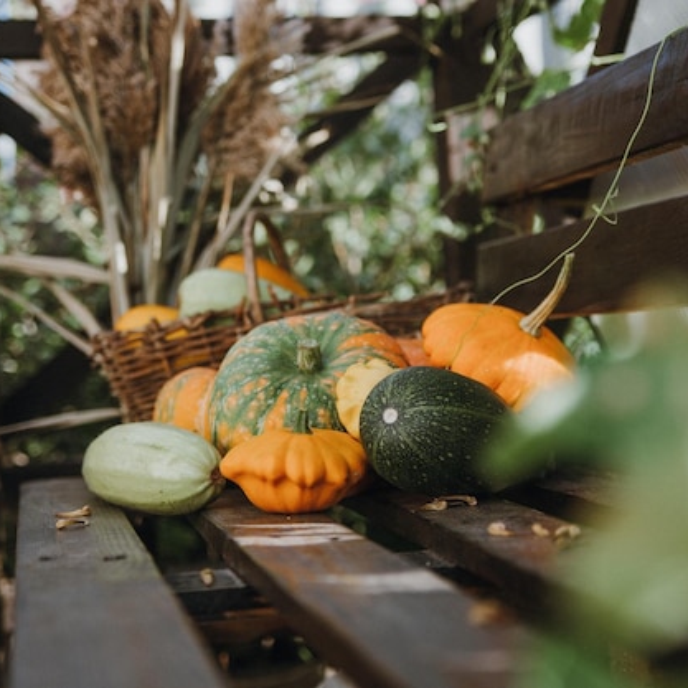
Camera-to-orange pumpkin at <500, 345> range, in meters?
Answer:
1.63
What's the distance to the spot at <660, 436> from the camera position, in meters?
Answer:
0.84
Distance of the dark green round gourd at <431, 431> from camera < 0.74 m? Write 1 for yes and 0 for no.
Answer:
0
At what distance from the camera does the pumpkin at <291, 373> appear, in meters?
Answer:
1.67
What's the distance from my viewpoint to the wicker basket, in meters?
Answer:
1.96
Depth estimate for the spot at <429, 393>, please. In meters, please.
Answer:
1.48
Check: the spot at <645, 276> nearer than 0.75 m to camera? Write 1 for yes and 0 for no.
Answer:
0
